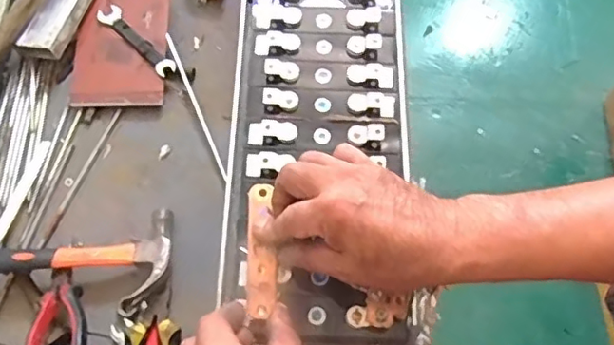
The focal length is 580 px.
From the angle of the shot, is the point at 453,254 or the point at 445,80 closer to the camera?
the point at 453,254

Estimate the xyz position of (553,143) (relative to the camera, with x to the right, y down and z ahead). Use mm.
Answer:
(689, -82, 1652)

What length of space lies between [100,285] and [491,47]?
1441mm

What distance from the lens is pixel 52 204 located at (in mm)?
780

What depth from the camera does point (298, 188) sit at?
0.420 metres

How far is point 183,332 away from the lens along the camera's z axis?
2.295 ft

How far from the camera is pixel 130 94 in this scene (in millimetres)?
837

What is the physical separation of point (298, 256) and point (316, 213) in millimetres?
61

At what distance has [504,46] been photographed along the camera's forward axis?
1.796m

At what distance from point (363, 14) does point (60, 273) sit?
0.489 metres

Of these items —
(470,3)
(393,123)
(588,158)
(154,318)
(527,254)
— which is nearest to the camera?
(527,254)

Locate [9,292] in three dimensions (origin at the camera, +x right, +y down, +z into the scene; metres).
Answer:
(-0.383, 0.154, 0.733)

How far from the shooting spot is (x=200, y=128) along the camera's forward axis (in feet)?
2.737

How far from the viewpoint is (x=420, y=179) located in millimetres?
1579

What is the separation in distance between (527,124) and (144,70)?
3.935 feet

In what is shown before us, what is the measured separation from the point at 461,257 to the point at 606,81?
164.8cm

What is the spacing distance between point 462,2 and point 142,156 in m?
1.355

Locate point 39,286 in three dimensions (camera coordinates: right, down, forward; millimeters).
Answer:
(-345, 147, 736)

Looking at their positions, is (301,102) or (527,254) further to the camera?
(301,102)

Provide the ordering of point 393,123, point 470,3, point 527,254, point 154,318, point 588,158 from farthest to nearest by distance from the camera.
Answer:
point 470,3 > point 588,158 > point 154,318 > point 393,123 > point 527,254

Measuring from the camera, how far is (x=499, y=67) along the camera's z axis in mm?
1766

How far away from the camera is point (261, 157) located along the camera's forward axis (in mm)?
483

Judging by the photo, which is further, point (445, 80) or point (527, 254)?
point (445, 80)
